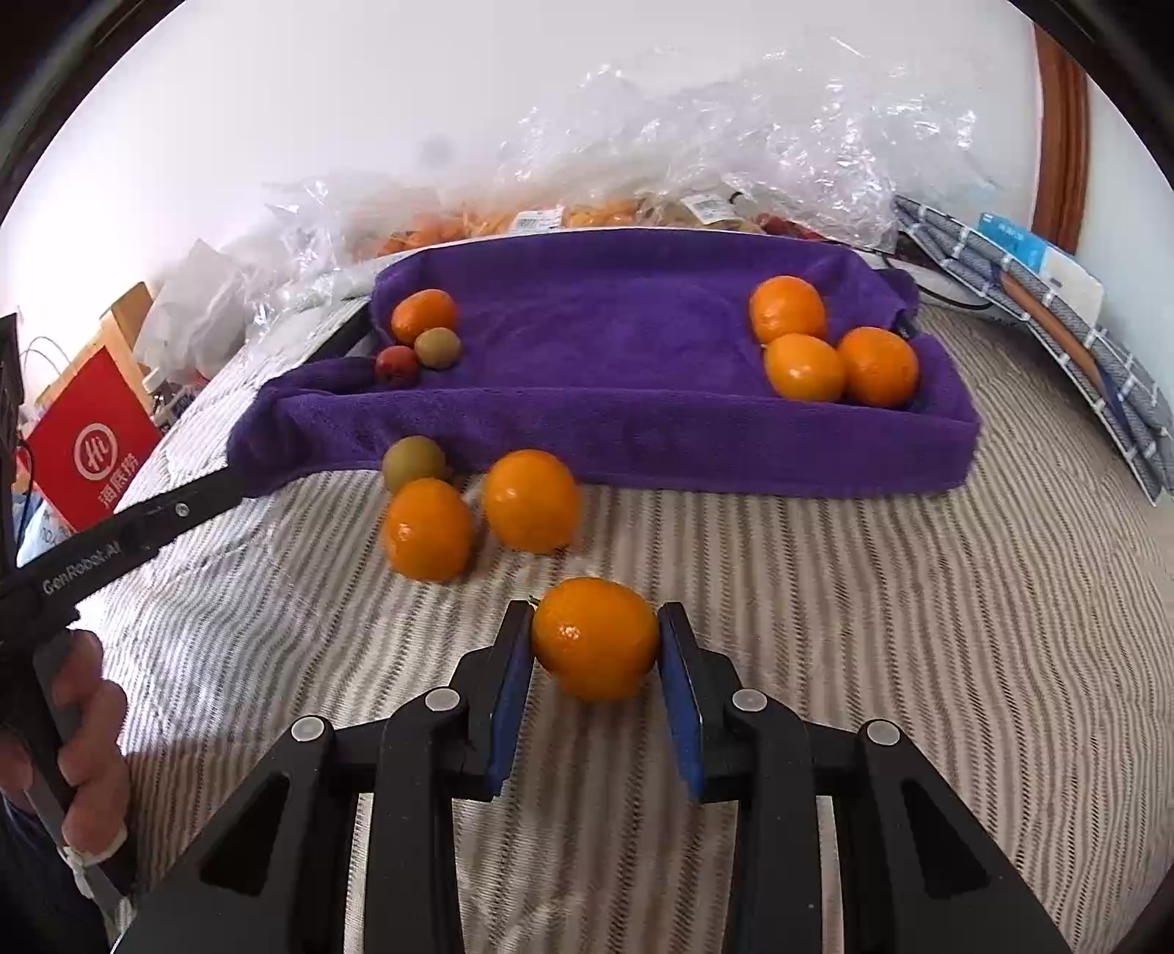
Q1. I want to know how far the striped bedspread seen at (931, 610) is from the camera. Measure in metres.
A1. about 0.120 metres

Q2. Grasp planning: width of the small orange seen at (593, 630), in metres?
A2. about 0.032 metres

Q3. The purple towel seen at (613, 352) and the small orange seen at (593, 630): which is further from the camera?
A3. the purple towel

